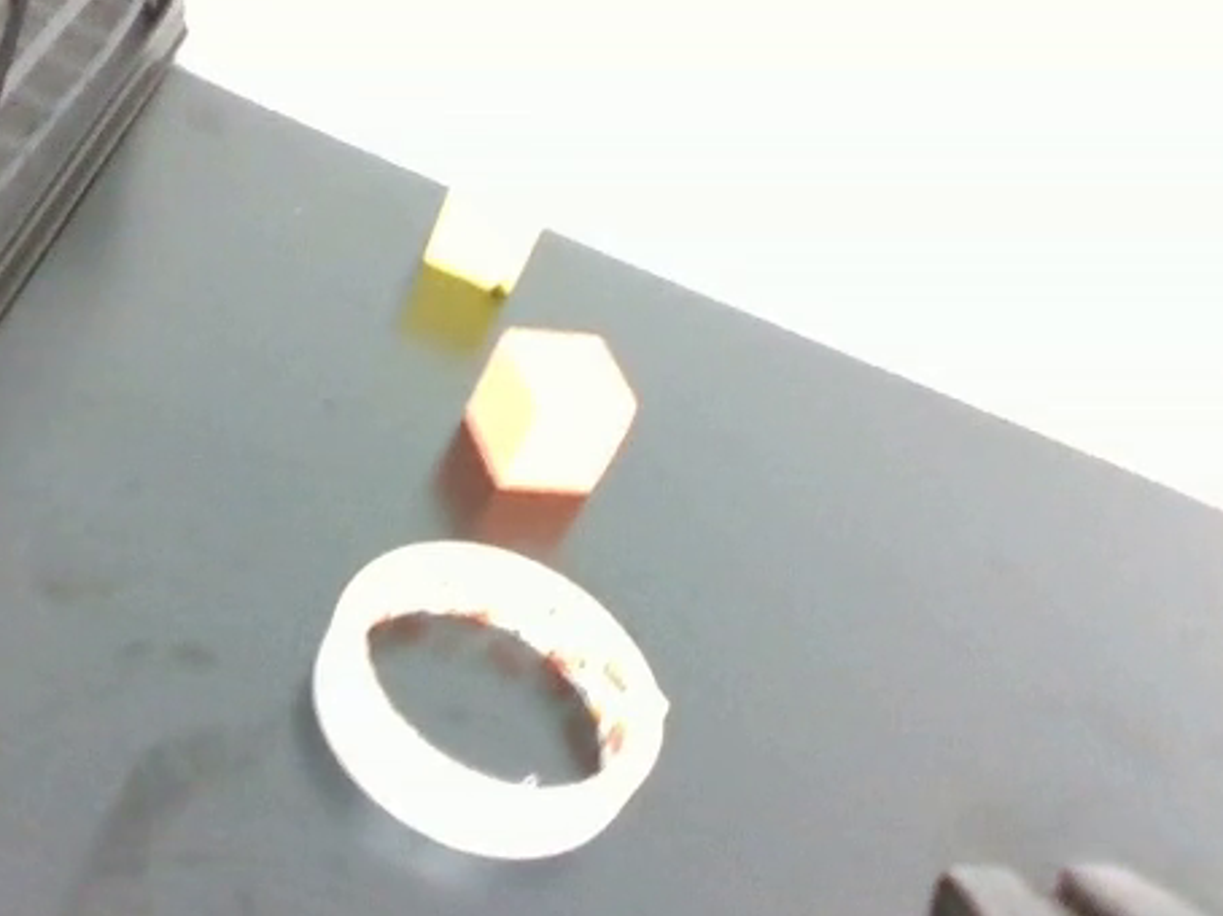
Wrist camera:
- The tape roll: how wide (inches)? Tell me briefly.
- Best guess: 3.7 inches.
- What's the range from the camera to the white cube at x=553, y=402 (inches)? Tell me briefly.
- Estimated at 20.7 inches.
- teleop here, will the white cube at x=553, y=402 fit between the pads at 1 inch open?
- no
